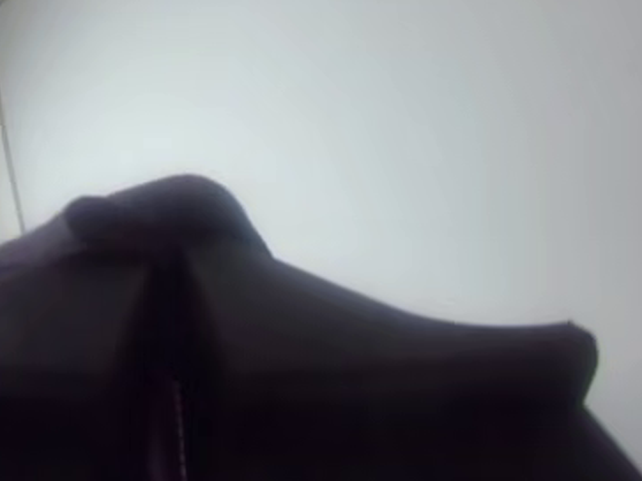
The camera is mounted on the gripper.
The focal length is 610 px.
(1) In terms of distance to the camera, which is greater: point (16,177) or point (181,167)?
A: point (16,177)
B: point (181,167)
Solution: A
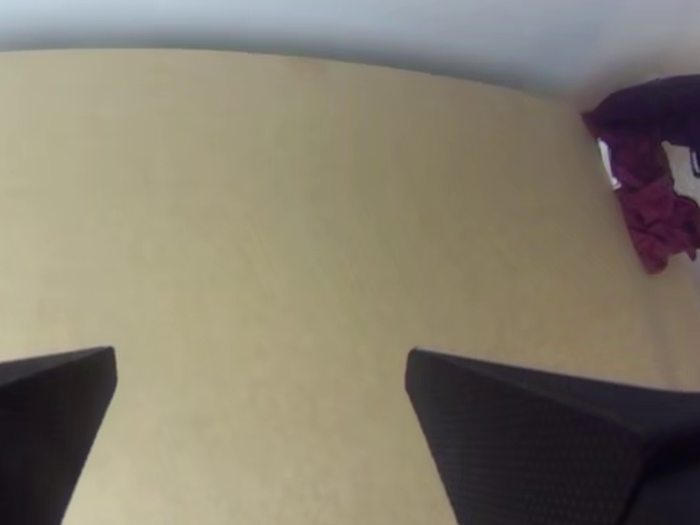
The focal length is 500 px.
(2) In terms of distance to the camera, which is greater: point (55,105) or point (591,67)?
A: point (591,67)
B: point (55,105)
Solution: A
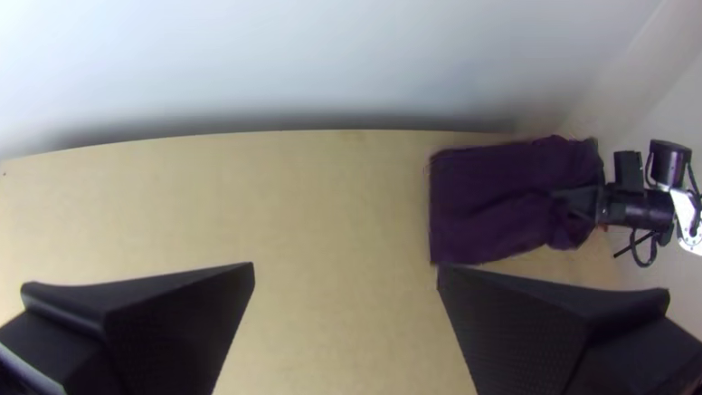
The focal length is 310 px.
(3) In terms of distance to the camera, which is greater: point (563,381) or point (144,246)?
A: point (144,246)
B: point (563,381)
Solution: A
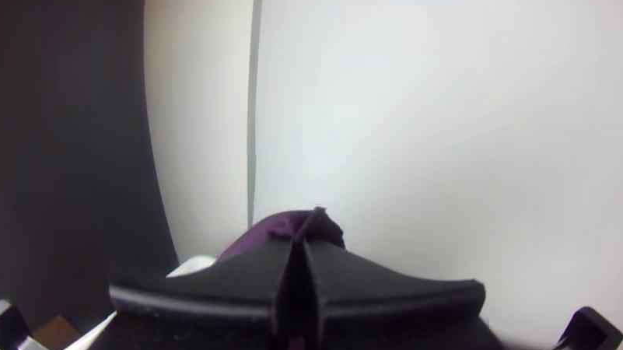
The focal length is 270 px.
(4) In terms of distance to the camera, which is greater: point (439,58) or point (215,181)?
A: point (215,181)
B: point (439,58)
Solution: A
